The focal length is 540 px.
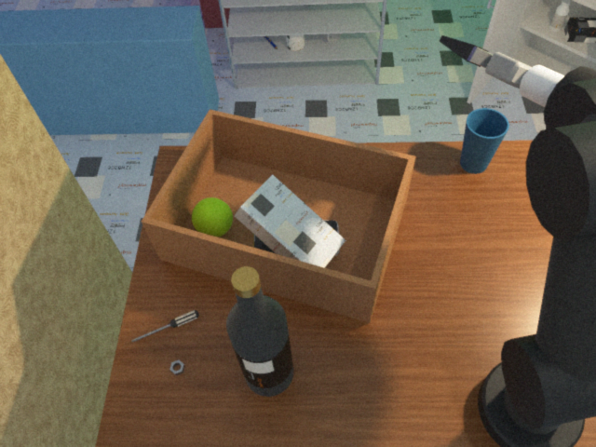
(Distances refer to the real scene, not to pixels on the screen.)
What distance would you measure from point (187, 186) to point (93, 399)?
0.67 m

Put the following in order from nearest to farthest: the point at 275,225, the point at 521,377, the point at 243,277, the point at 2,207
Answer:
the point at 243,277, the point at 521,377, the point at 275,225, the point at 2,207

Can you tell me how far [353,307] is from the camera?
85.0 centimetres

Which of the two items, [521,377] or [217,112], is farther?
[217,112]

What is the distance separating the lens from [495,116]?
3.214ft

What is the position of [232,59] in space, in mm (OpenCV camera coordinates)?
(-269, -674, 2231)

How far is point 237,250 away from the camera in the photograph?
82.8cm

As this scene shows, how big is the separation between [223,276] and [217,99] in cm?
151.0

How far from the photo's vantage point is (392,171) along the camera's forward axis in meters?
0.95

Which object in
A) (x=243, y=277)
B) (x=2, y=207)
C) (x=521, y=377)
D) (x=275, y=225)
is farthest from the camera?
(x=2, y=207)

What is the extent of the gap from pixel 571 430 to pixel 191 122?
5.832ft

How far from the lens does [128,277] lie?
1.55m

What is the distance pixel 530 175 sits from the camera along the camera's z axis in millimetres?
545

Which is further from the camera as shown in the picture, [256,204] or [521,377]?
[256,204]

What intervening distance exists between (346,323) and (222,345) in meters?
0.20

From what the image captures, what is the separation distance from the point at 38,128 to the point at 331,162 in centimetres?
57.8

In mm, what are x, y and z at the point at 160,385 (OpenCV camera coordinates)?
(-210, 247, 832)

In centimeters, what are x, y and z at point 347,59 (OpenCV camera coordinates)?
(20.5, -67.5, 223.6)

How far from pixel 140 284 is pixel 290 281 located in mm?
270

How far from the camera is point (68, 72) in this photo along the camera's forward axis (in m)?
1.97

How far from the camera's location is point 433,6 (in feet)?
8.62

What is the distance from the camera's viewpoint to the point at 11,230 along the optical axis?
0.97 meters
